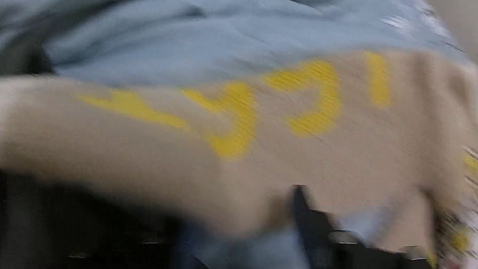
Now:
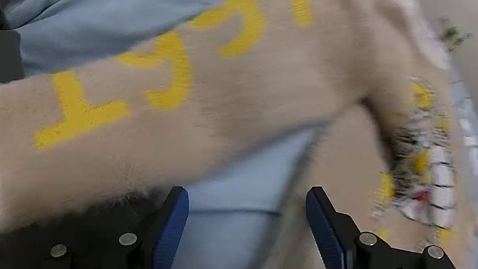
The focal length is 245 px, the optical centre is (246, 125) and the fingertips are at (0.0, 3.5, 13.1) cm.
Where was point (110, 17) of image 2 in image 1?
[173, 76]
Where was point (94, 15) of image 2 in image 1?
[153, 70]
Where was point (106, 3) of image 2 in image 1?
[167, 58]
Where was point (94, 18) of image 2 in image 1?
[154, 74]
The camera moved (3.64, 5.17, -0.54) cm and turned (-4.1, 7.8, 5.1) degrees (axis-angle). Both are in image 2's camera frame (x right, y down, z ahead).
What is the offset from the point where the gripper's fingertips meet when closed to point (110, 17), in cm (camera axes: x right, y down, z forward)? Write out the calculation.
In image 1: (173, 76)
Lens distortion: too large to triangulate
Depth ~ 18.3 cm
Right of the camera ~ -12.4 cm
Down from the camera ~ -9.9 cm
From the fingertips = (right, down, depth) - fingertips = (-12.4, -9.9, 18.3) - (0.0, 3.5, 13.1) = (-12.4, -13.4, 5.2) cm
Would the fingertips close on that exact spot? no
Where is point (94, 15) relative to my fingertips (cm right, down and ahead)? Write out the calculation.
In image 1: (153, 70)
Lens distortion: too large to triangulate
Depth ~ 17.8 cm
Right of the camera ~ -14.2 cm
Down from the camera ~ -10.2 cm
From the fingertips = (right, down, depth) - fingertips = (-14.2, -10.2, 17.8) - (0.0, 3.5, 13.1) = (-14.2, -13.7, 4.7) cm
Would the fingertips close on that exact spot? no
